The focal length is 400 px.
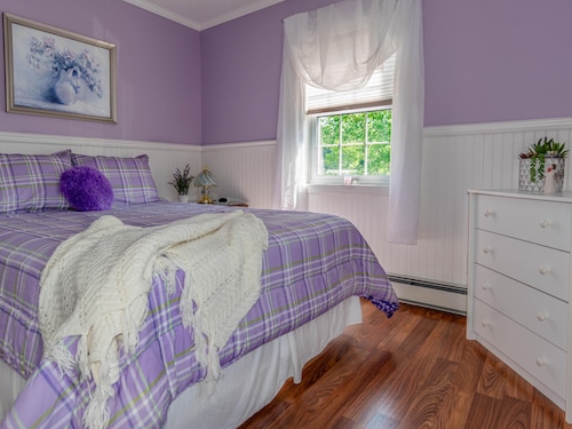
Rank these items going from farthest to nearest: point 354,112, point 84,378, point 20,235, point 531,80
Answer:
point 354,112 → point 531,80 → point 20,235 → point 84,378

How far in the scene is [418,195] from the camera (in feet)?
8.96

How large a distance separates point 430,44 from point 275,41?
133 cm

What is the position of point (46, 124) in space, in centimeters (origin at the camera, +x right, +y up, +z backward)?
(-172, 65, -281)

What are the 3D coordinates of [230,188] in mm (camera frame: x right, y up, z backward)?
(-544, 255, -3908)

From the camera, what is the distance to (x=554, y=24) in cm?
235

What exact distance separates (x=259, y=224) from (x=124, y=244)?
1.86ft

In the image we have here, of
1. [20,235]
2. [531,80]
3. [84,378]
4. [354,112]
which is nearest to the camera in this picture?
[84,378]

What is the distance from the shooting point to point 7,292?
126cm

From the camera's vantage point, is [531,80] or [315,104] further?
[315,104]

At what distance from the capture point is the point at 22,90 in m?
2.63

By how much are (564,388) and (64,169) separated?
109 inches

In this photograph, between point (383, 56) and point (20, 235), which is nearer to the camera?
point (20, 235)

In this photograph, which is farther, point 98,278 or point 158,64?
point 158,64

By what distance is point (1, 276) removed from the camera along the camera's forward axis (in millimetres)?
1298

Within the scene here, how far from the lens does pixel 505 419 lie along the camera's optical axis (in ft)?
5.11

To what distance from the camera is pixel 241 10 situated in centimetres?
365

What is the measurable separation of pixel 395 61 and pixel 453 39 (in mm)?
367

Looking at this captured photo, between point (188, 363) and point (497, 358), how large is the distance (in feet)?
5.39

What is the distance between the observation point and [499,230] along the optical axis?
2053 mm

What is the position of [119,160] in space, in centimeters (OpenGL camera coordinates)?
(-120, 39, -285)

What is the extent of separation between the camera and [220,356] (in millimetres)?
1284

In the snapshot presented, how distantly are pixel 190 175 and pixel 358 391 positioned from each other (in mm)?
2842
